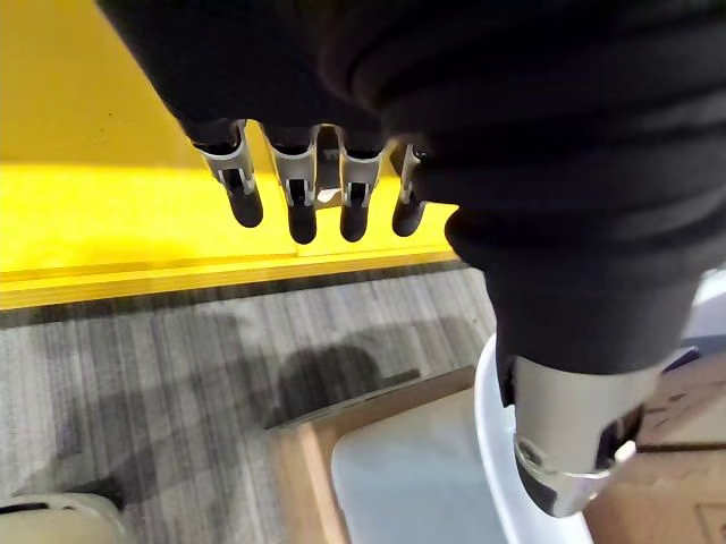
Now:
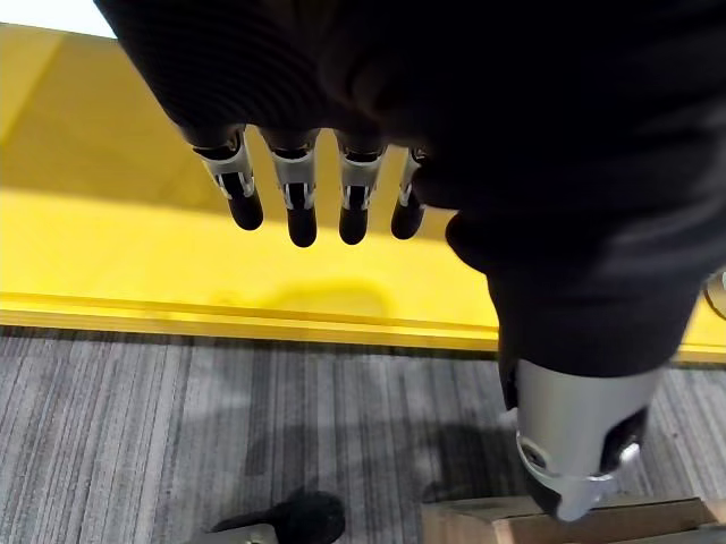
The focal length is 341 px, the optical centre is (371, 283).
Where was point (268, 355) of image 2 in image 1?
[64, 327]
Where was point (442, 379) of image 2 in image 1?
[276, 313]
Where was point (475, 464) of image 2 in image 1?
[315, 382]
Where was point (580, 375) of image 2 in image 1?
on the gripper
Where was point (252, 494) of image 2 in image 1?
[71, 475]
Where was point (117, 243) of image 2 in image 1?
out of view
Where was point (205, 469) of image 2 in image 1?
[5, 464]
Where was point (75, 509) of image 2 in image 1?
out of view
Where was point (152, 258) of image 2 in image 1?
out of view
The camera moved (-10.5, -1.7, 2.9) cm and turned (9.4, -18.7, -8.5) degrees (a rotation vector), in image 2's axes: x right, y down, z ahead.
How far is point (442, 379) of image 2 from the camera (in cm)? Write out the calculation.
Same point in image 1: (276, 313)
Lens distortion: small
With the camera's turn undone = (276, 313) rotated by (-9.4, 18.7, 8.5) degrees = (381, 363)
Shift in x = 381 - 442 = -61 px
Pixels from centre = 381 - 371 = 10 px
Depth = (focal length * move right - pixels from centre * move ahead) / shift = (341 * (-10.5) - 10 * 2.9) / (-61) = (-3580.5 - 29) / (-61) = -3609.5 / (-61) = 59.2 cm
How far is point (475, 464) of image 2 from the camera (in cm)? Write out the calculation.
Same point in image 1: (315, 382)
Lens distortion: small
With the camera's turn undone = (315, 382) rotated by (-9.4, 18.7, 8.5) degrees = (408, 444)
Shift in x = 408 - 475 = -67 px
Pixels from centre = 408 - 371 = 37 px
Depth = (focal length * move right - pixels from centre * move ahead) / shift = (341 * (-10.5) - 37 * 2.9) / (-67) = (-3580.5 - 107.3) / (-67) = -3687.8 / (-67) = 55.0 cm
